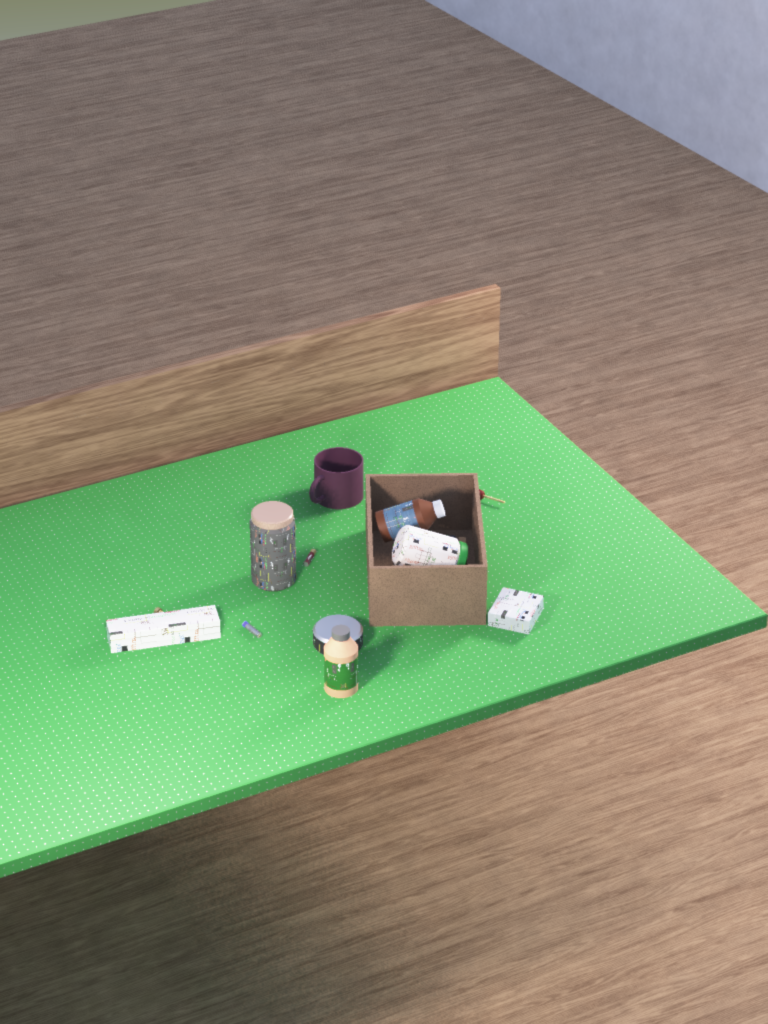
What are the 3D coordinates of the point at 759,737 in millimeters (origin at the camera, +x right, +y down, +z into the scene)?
(801, 481, 5281)

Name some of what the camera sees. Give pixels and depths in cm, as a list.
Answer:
- box (515, 610): 423.3 cm

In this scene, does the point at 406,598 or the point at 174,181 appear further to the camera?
the point at 174,181

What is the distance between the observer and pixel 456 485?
443.8 centimetres

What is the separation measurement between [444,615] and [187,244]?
126.41 inches

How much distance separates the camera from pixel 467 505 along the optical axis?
4.462 meters

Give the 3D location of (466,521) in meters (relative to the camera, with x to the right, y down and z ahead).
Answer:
(0.149, 0.017, 4.480)

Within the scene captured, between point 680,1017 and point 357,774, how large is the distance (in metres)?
0.931

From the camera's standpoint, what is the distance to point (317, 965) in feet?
15.396

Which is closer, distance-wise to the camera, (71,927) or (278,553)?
(278,553)

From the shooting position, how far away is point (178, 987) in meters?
4.642

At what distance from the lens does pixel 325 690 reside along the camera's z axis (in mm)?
4085

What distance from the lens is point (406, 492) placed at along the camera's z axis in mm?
4443

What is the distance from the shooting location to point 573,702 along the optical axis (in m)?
5.383

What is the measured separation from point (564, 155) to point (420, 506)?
365.7cm

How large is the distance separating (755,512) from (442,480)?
5.846 feet

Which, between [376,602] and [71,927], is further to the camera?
[71,927]

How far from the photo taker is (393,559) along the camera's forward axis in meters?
4.261
